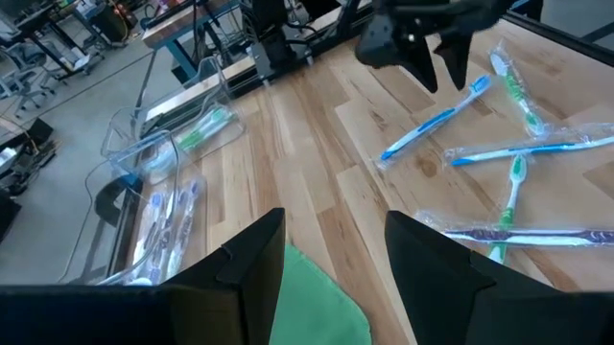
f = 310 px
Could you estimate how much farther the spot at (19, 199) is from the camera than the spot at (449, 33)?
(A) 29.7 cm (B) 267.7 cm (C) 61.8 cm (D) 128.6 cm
(B) 267.7 cm
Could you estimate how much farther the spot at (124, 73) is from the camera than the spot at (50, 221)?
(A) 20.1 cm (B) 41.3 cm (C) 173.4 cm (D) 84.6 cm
(C) 173.4 cm
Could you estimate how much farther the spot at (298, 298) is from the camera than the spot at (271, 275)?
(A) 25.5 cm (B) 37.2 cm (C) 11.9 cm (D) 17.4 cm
(A) 25.5 cm
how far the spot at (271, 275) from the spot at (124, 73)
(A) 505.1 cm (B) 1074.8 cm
(A) 505.1 cm
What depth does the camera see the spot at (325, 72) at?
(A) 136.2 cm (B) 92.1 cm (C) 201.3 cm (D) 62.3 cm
(D) 62.3 cm
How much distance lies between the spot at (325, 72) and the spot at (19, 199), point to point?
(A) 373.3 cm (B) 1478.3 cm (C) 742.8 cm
(A) 373.3 cm
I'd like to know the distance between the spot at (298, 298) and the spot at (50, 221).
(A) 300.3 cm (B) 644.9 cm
(A) 300.3 cm
